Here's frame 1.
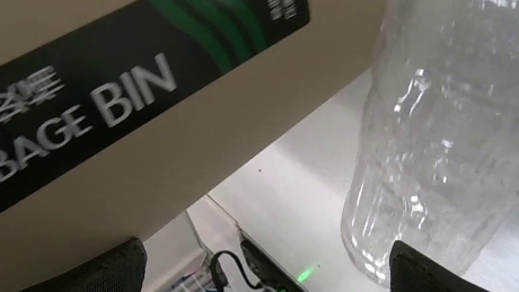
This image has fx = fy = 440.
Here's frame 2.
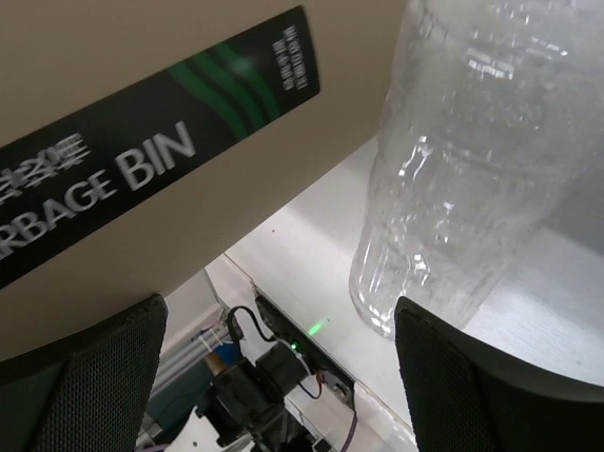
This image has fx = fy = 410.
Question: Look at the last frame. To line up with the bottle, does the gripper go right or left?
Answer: right

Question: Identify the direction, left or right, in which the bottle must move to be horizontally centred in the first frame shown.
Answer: left

